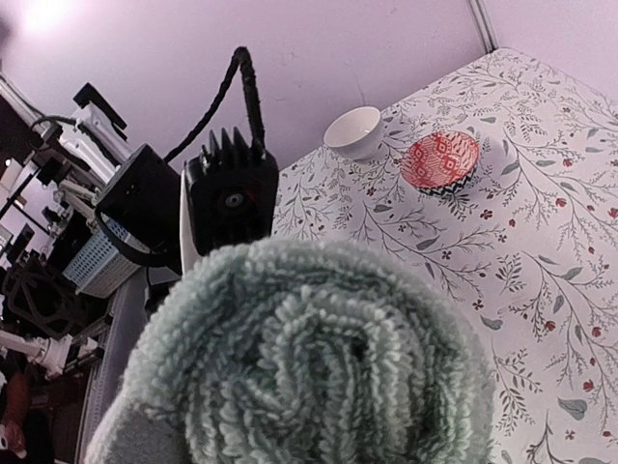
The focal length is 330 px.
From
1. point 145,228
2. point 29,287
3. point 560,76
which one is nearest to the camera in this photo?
point 145,228

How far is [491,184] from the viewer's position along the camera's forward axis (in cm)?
41.5

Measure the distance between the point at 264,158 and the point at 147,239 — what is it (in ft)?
0.433

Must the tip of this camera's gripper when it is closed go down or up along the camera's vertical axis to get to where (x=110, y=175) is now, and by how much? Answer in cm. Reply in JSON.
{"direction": "up", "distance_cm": 10.9}

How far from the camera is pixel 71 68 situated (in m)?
0.534

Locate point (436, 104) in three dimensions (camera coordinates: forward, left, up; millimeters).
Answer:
(597, -254, 251)

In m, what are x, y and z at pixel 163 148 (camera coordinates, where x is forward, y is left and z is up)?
(0.701, 0.342, 0.189)

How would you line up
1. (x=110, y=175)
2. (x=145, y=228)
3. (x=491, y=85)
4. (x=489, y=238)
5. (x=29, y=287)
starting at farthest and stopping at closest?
(x=29, y=287) → (x=491, y=85) → (x=489, y=238) → (x=110, y=175) → (x=145, y=228)

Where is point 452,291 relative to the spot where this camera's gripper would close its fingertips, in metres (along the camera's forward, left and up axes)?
(0.267, -0.166, -0.020)

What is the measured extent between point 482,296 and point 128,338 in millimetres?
773

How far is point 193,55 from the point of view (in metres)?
0.588

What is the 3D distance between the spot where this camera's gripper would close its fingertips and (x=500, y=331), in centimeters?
29.1

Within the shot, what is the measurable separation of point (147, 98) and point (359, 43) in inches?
18.96

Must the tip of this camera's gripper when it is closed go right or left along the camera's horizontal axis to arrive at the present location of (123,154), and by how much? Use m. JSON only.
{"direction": "left", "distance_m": 0.201}

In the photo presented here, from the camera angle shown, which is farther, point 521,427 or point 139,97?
point 139,97

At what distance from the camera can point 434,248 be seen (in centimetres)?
41.1

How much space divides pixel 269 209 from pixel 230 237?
0.070ft

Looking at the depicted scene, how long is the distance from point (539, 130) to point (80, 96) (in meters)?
0.644

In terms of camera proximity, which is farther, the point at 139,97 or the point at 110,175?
the point at 139,97

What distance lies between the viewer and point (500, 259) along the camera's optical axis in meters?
0.346

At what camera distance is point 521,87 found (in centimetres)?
48.9

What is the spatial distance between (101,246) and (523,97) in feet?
3.530

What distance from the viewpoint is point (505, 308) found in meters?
0.309

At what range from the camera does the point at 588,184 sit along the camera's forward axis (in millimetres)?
319

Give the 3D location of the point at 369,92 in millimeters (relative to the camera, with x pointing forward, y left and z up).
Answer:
(717, -137, 321)

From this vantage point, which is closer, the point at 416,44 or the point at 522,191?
the point at 522,191

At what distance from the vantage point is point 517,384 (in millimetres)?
255
